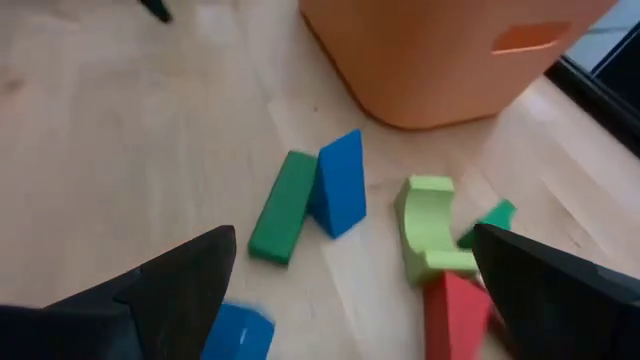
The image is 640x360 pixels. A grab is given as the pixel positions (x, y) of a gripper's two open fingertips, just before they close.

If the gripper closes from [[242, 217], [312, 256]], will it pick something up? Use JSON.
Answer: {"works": true}

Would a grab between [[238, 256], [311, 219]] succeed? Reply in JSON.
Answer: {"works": false, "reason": "finger_hits_object"}

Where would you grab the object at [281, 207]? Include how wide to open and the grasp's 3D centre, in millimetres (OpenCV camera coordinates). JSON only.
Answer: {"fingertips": [[312, 145], [381, 213]], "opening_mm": 62, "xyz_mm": [14, -3, 196]}

